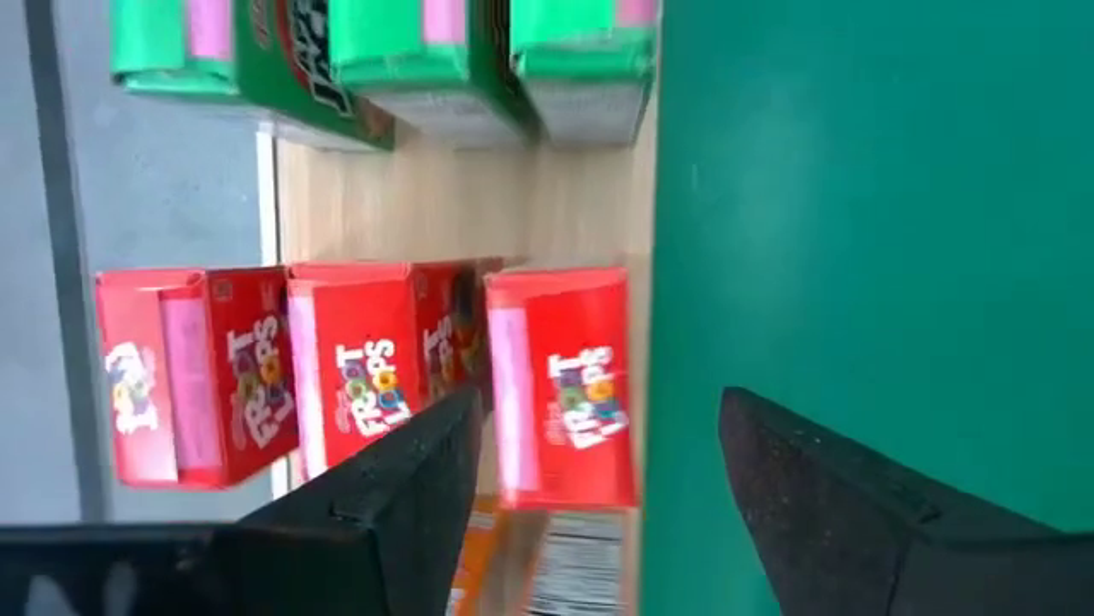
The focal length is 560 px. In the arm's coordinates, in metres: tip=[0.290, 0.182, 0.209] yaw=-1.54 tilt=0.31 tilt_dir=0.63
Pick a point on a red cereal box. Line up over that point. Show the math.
Red cereal box: at (556, 308)
Going straight down, the gripper lands at: (618, 364)
Error right in the picture ≈ -0.017 m
Error up in the picture ≈ 0.017 m
Picture right, in the arm's axes = (cos(yaw), sin(yaw)) = (cos(-1.54), sin(-1.54)) = (0.031, -1.000)
Picture up, in the arm's axes = (-sin(yaw), cos(yaw)) = (1.000, 0.031)
Move = error right * picture right + error up * picture up = -0.017 * (0.031, -1.000) + 0.017 * (1.000, 0.031) = (0.016, 0.018) m
Target = tip + move = (0.290, 0.182) + (0.016, 0.018) = (0.306, 0.200) m
Length of the move = sqrt(0.016^2 + 0.018^2) = 0.024 m
Lined up already (within 0.02 m)? 0.024 >= 0.02, so no
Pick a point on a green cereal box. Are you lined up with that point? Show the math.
Green cereal box: at (583, 41)
Going straight down, the gripper lands at: (618, 364)
Error right in the picture ≈ -0.009 m
Error up in the picture ≈ 0.086 m
Picture right, in the arm's axes = (cos(yaw), sin(yaw)) = (cos(-1.54), sin(-1.54)) = (0.031, -1.000)
Picture up, in the arm's axes = (-sin(yaw), cos(yaw)) = (1.000, 0.031)
Move = error right * picture right + error up * picture up = -0.009 * (0.031, -1.000) + 0.086 * (1.000, 0.031) = (0.086, 0.012) m
Target = tip + move = (0.290, 0.182) + (0.086, 0.012) = (0.376, 0.194) m
Length of the move = sqrt(0.086^2 + 0.012^2) = 0.087 m
Lined up (within 0.02 m)? 0.087 >= 0.02, so no
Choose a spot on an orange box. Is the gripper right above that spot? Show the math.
Orange box: at (488, 521)
Going straight down, the gripper lands at: (618, 364)
Error right in the picture ≈ -0.069 m
Error up in the picture ≈ -0.097 m
Picture right, in the arm's axes = (cos(yaw), sin(yaw)) = (cos(-1.54), sin(-1.54)) = (0.031, -1.000)
Picture up, in the arm's axes = (-sin(yaw), cos(yaw)) = (1.000, 0.031)
Move = error right * picture right + error up * picture up = -0.069 * (0.031, -1.000) + (-0.097) * (1.000, 0.031) = (-0.099, 0.066) m
Target = tip + move = (0.290, 0.182) + (-0.099, 0.066) = (0.191, 0.248) m
Length of the move = sqrt((-0.099)^2 + 0.066^2) = 0.119 m
Lined up (within 0.02 m)? 0.119 >= 0.02, so no
